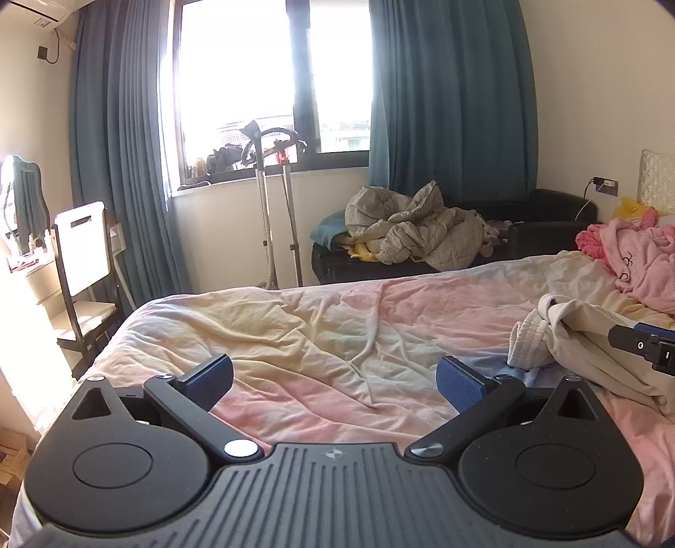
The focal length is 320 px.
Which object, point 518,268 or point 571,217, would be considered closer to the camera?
point 518,268

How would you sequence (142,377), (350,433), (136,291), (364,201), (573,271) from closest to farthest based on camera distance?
(350,433)
(142,377)
(573,271)
(364,201)
(136,291)

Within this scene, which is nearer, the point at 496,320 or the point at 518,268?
the point at 496,320

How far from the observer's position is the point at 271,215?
5.696 feet

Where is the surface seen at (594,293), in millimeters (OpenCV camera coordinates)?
(686, 28, 628)

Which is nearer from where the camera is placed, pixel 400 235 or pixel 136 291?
pixel 400 235

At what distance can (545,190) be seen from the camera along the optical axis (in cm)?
170.9

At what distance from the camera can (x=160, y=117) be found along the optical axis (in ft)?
4.72

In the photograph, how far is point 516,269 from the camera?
2.537 ft

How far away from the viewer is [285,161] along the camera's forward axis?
136.6 centimetres

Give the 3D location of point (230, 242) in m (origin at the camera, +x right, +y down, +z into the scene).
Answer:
(-0.606, -0.234, 1.788)

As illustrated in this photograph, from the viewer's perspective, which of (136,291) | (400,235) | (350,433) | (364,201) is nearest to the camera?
(350,433)

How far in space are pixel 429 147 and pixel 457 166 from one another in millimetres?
206

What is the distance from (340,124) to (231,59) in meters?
0.85

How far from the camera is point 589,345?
360 mm

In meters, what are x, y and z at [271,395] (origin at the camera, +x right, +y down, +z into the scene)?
(-0.087, 0.159, 0.420)

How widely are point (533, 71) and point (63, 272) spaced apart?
2.89 m

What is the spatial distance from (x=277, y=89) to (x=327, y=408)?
1.90 metres

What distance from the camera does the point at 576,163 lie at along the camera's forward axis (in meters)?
1.41

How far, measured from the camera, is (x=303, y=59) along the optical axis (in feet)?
5.16

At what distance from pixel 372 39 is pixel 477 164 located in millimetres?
1000

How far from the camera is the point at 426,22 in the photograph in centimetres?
136.8

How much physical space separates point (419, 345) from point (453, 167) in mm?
1552
